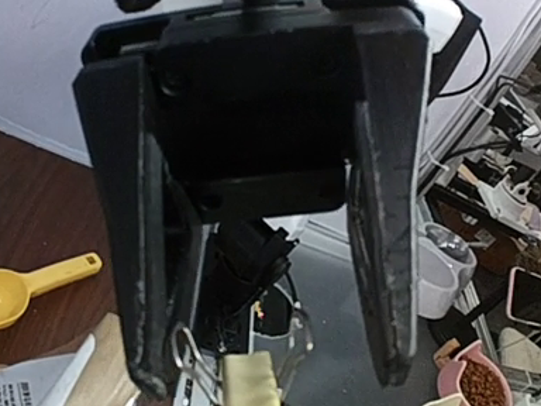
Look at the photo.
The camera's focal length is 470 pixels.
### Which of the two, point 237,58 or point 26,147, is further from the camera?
point 26,147

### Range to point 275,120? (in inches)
5.1

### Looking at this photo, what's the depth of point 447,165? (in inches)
27.8

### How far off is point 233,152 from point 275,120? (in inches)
0.7

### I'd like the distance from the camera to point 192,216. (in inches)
5.6

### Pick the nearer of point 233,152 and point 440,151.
point 233,152

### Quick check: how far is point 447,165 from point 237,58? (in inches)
25.8

